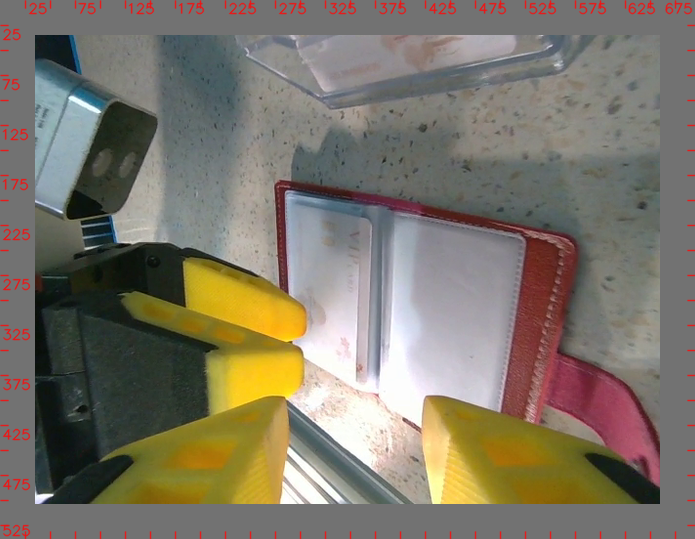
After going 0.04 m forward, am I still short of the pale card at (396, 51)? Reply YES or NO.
YES
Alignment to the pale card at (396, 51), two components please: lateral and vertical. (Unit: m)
right: 0.016 m, up: 0.084 m
